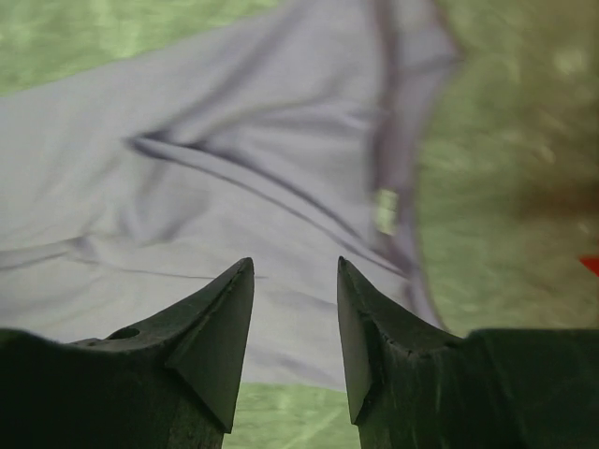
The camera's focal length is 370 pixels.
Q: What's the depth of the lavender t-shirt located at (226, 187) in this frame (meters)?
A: 0.243 meters.
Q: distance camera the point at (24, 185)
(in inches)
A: 11.2 inches or so.
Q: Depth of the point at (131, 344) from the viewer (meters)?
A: Estimated at 0.065 meters.
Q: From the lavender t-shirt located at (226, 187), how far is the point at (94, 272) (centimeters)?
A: approx 13.9 centimeters
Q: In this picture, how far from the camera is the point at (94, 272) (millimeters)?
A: Roughly 289 millimeters from the viewpoint.
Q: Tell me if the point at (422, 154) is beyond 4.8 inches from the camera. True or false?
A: true
